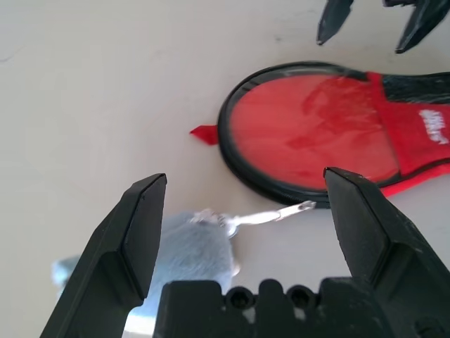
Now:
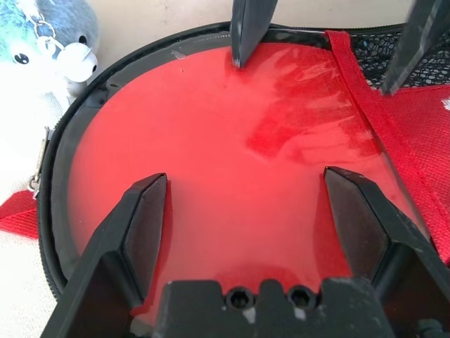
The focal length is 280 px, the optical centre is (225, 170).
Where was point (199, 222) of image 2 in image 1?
[287, 156]
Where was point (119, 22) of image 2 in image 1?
[250, 65]
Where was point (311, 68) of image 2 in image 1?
[355, 100]
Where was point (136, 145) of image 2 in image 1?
[258, 121]
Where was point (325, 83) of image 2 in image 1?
[361, 108]
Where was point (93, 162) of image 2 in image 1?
[238, 125]
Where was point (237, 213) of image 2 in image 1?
[305, 155]
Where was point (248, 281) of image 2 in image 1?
[307, 181]
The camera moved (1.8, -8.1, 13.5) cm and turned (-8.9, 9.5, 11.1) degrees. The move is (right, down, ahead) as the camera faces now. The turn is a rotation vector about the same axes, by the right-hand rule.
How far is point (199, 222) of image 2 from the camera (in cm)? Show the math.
In image 1: (287, 156)
Lens distortion: small
With the camera's turn undone = (287, 156) rotated by (8.9, -9.5, -11.1) degrees = (233, 105)
Disparity in y = 105 - 222 = -117 px
Pixels from centre = 105 - 170 = -65 px
Depth = (focal length * move down - pixels from centre * move ahead) / disparity = (280 * (-8.1) - (-65) * 13.5) / (-117) = (-2268 - (-877.5)) / (-117) = -1390.5 / (-117) = 11.9 cm
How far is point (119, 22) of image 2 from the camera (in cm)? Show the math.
In image 1: (250, 65)
Lens distortion: small
With the camera's turn undone = (250, 65) rotated by (8.9, -9.5, -11.1) degrees = (177, 13)
Disparity in x = 177 - 119 = 58 px
Pixels from centre = 177 - 225 = -48 px
Depth = (focal length * move right - pixels from centre * move ahead) / disparity = (280 * 1.8 - (-48) * 13.5) / 58 = (504 - (-648)) / 58 = 1152 / 58 = 19.9 cm
